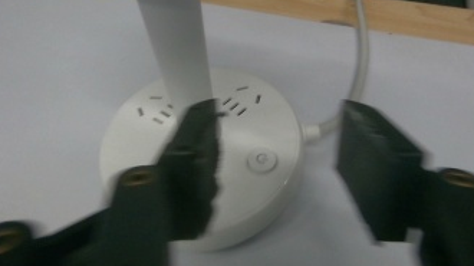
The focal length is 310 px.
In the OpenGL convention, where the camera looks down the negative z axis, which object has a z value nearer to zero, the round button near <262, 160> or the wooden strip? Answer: the round button
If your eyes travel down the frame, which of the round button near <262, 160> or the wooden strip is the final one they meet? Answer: the round button
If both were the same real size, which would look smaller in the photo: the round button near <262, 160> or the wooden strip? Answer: the wooden strip
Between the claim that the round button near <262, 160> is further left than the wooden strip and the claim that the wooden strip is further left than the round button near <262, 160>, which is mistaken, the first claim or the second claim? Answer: the second claim
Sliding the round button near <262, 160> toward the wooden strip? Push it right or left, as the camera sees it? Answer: right
